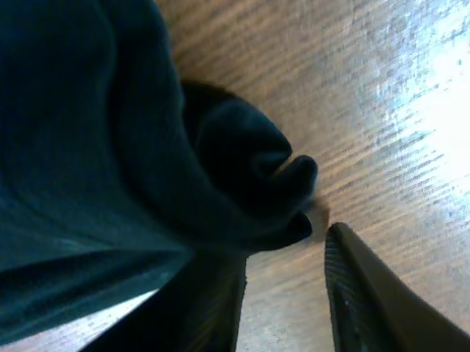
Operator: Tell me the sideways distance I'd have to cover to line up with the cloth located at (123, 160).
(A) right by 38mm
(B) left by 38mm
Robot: B
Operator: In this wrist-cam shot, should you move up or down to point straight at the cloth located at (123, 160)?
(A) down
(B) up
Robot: B
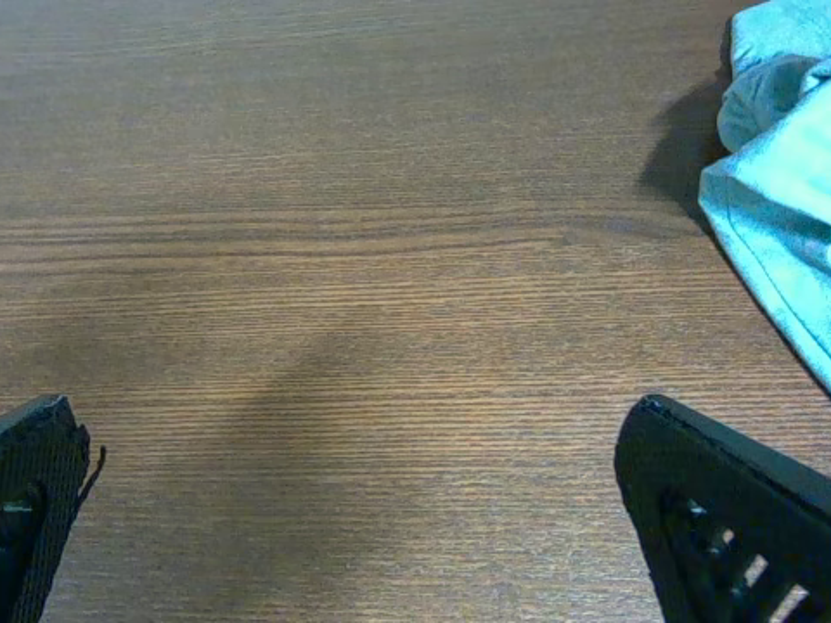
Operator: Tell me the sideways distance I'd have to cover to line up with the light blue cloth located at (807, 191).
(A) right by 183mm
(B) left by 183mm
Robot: A
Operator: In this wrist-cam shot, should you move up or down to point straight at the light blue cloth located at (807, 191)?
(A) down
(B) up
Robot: B
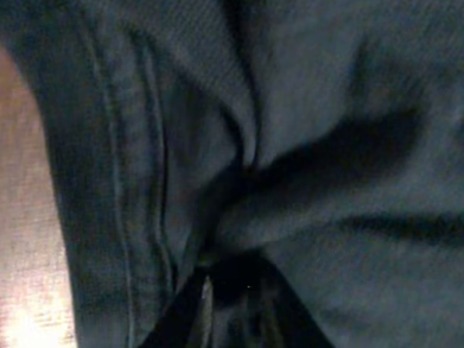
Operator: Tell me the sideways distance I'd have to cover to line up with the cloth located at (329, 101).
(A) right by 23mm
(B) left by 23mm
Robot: A
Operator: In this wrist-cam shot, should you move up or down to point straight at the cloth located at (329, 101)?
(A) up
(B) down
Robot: A
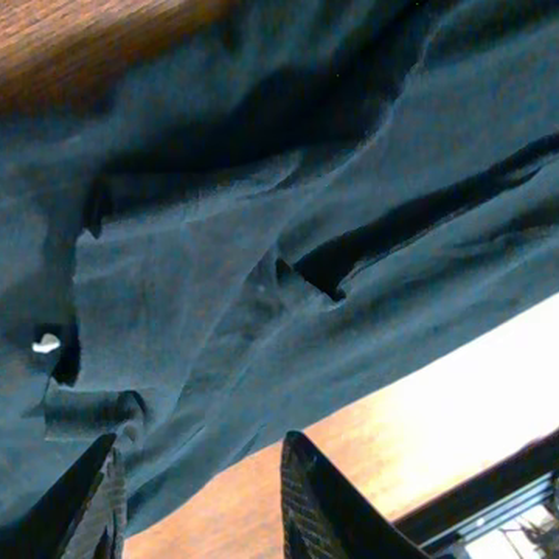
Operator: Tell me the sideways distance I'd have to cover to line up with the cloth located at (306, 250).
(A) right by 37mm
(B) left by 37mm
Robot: A
